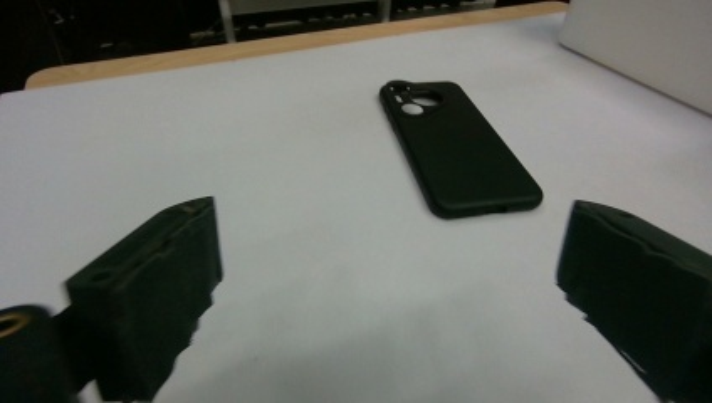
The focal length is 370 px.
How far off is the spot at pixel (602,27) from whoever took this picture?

~38.9cm

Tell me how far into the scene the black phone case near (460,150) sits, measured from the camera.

~26.6cm

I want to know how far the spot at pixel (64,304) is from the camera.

~17.6cm

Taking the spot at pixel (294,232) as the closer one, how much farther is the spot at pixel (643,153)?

~7.4cm

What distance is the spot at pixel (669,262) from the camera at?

~6.6cm

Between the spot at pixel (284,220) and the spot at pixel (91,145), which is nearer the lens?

the spot at pixel (284,220)

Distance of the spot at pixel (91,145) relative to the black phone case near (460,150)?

~27.1cm

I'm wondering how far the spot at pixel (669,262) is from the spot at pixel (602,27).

~43.2cm

